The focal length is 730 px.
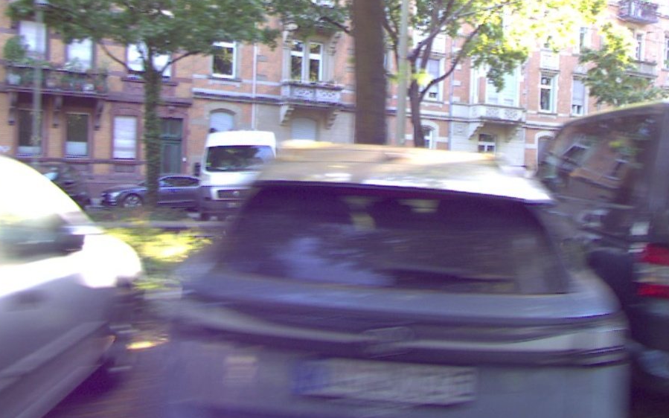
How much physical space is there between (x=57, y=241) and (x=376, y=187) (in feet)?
6.54

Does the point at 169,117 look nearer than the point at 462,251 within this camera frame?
No

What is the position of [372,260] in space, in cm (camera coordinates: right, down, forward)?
(13, 17, 253)

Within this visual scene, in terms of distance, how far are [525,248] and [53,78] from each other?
31730 mm

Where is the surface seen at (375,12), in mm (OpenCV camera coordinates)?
(491, -2257, 8672)

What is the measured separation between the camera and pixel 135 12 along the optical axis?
20.5m

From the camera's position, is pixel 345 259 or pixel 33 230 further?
pixel 33 230

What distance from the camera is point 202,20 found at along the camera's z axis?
66.7 ft

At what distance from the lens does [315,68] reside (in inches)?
1483

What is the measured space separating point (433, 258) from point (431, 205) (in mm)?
323

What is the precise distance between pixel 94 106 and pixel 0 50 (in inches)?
167

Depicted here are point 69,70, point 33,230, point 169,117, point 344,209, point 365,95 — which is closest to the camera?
point 344,209

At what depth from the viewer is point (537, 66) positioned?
45723 mm

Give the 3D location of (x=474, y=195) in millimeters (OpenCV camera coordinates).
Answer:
(520, -51, 2704)

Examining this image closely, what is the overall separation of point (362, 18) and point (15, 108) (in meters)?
26.1

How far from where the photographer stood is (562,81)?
46889 millimetres

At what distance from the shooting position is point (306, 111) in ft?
123

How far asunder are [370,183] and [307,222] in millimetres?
268

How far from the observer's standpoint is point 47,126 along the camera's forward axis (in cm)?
3129

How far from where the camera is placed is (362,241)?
2.45m

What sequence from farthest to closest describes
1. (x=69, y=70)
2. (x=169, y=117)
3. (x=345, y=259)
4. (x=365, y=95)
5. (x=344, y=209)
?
(x=169, y=117) → (x=69, y=70) → (x=365, y=95) → (x=344, y=209) → (x=345, y=259)

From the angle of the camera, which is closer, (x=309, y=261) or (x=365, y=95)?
(x=309, y=261)

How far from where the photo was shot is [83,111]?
3209 centimetres
